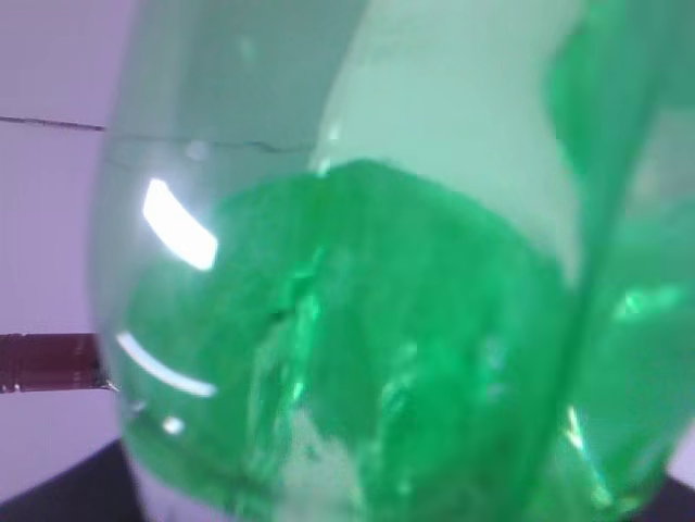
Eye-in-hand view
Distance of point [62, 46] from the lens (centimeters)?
Approximately 34.4 cm.
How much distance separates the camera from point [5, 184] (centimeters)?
I'd say 36.3 cm.
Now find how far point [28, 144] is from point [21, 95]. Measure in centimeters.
Roughly 3.1 cm.
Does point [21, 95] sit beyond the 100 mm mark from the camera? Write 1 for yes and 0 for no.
1
